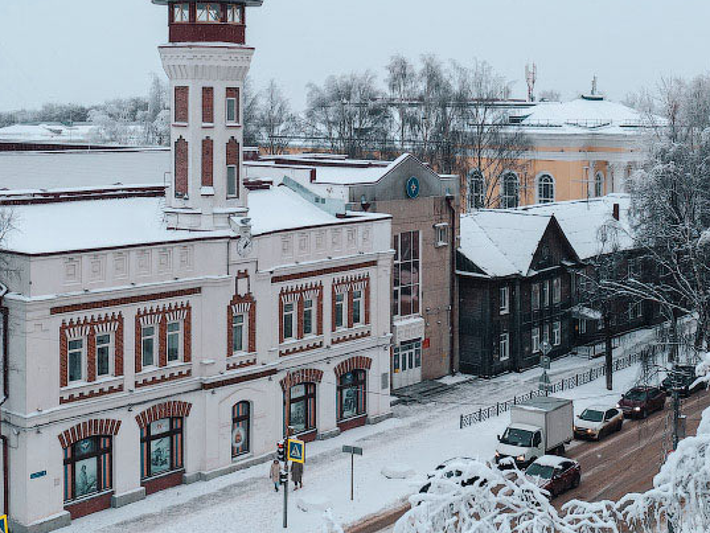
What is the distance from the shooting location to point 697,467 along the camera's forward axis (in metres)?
8.00

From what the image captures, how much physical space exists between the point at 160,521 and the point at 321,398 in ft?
29.4

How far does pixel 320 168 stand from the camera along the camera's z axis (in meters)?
44.0

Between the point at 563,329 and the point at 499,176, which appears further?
the point at 499,176

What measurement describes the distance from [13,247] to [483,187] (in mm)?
51075

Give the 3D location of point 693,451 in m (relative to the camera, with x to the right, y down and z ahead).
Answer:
(2.46, 1.34, 8.03)

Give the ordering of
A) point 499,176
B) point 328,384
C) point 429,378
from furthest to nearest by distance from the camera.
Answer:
point 499,176 > point 429,378 > point 328,384

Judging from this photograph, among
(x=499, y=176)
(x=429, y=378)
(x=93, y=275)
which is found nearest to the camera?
(x=93, y=275)

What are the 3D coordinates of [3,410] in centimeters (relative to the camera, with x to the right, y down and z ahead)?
(-913, 373, 2756)

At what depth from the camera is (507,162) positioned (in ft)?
257

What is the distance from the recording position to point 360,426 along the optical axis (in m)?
37.7

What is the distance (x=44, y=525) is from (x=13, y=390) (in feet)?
11.6

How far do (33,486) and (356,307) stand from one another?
13.9 metres

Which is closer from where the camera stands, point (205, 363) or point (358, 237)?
point (205, 363)

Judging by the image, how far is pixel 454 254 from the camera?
44.9 meters

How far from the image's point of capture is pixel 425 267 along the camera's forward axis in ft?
142

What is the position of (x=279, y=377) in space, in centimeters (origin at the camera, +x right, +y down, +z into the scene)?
(-242, 352, 3424)

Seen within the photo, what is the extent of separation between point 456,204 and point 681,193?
29.0ft

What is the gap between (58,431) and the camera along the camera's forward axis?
1100 inches

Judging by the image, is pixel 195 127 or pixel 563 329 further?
pixel 563 329

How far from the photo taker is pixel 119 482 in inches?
1169

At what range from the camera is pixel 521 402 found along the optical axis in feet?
113

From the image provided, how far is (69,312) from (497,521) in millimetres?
20883
